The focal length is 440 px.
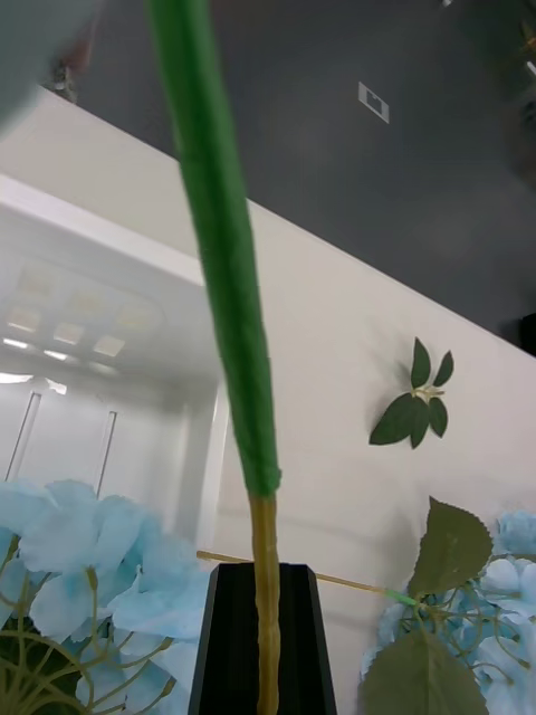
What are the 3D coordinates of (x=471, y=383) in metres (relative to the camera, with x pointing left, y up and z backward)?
(-0.267, -0.034, -0.564)

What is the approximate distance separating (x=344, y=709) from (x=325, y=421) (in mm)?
221

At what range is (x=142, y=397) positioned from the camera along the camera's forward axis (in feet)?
0.988

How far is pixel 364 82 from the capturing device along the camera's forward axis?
2.291 meters

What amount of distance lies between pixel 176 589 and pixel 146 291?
0.482 feet

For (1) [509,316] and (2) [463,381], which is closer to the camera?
(2) [463,381]

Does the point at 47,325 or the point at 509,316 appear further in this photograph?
the point at 509,316

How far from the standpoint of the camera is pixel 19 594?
183mm

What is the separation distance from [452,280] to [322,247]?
6.391 feet

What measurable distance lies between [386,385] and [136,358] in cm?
28.2

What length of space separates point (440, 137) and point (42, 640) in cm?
305.7

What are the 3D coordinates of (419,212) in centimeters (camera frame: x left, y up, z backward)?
(-77.8, 73.6, -220.8)

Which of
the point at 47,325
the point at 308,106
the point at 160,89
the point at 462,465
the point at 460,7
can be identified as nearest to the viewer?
the point at 47,325

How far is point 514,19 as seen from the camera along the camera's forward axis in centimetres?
447.4

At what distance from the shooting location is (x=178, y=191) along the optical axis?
1.273 ft

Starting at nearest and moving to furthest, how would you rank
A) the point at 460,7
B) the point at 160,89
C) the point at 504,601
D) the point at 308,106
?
the point at 504,601 → the point at 160,89 → the point at 308,106 → the point at 460,7

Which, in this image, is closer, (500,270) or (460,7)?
(500,270)

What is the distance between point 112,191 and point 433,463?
0.412 meters

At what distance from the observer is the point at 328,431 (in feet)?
1.317

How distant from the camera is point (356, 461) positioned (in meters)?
0.410

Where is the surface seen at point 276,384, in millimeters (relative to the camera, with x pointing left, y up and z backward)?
(-9, -24, -385)

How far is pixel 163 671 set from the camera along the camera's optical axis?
0.678 ft

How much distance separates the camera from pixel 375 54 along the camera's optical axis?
8.119 ft
